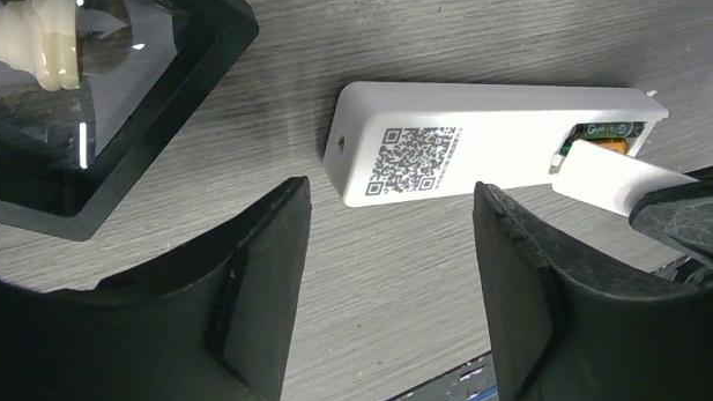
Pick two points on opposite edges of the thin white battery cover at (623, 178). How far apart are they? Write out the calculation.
Real span ~ 2.2 cm
Edges: (613, 211), (631, 158)
Apparent span = sqrt((631 - 613)**2 + (211 - 158)**2) = 56 px
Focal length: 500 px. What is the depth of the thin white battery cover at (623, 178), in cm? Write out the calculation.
Distance = focal length * real span / apparent span = 500 * 2.2 / 56 = 19.6 cm
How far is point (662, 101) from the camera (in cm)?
24.8
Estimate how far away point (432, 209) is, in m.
0.212
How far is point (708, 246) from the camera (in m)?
0.179
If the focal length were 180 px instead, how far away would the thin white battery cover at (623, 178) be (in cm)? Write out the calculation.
Distance = focal length * real span / apparent span = 180 * 2.2 / 56 = 7.1 cm
